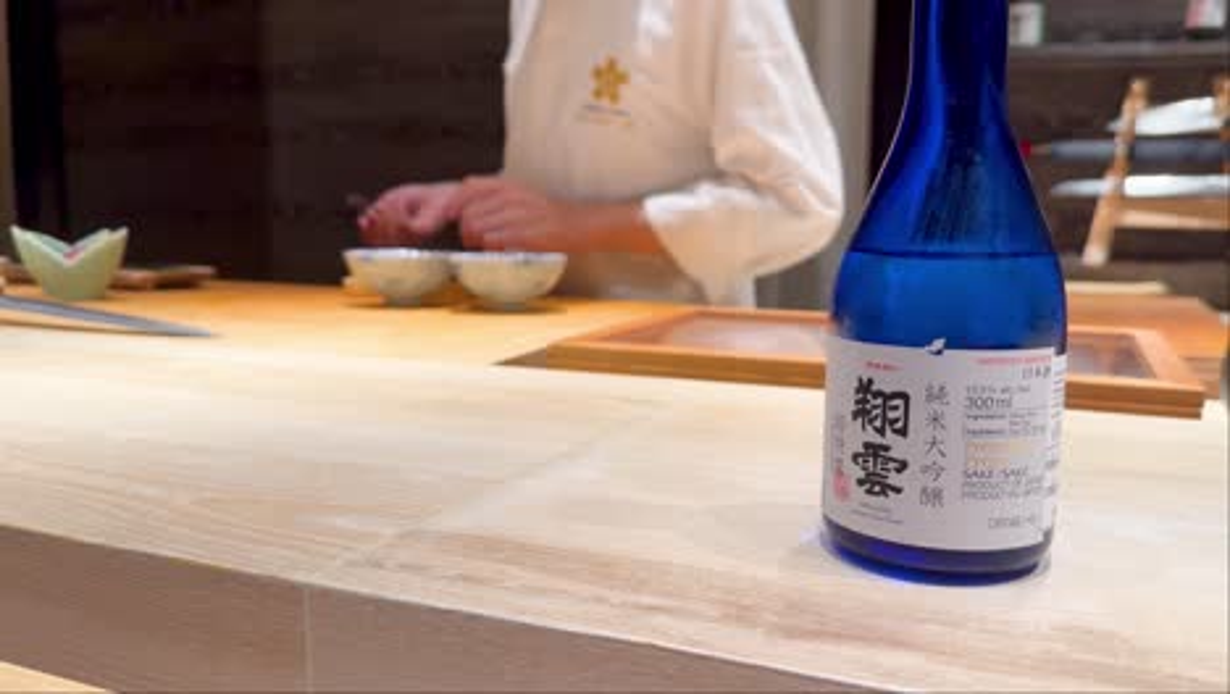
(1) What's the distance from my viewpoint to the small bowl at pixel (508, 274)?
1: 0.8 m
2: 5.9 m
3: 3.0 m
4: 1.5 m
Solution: 4: 1.5 m
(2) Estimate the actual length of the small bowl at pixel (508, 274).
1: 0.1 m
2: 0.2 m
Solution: 1: 0.1 m
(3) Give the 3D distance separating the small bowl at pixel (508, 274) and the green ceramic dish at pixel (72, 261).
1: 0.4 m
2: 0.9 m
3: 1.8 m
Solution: 1: 0.4 m
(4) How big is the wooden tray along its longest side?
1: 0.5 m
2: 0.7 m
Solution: 1: 0.5 m
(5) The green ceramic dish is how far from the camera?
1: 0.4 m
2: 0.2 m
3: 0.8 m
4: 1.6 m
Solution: 4: 1.6 m
